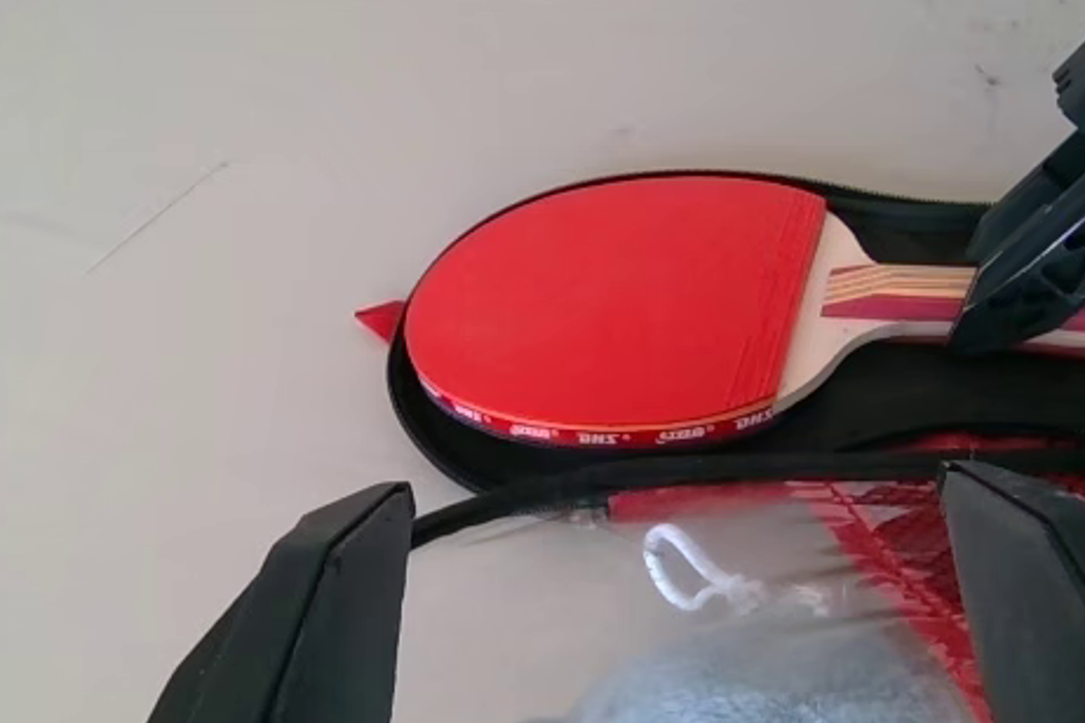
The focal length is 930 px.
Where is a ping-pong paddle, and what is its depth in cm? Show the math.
Location: (642, 313)
Edges: (406, 318), (958, 303)
Span in the image = √((958 − 406)² + (318 − 303)²) = 552 px
Actual span ≈ 19.0 cm
Depth = focal length × actual span / span in the image = 930 × 19.0 / 552 = 32.0 cm
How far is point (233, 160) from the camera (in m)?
0.469
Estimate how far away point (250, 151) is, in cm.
47.1
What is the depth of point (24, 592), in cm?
31.5
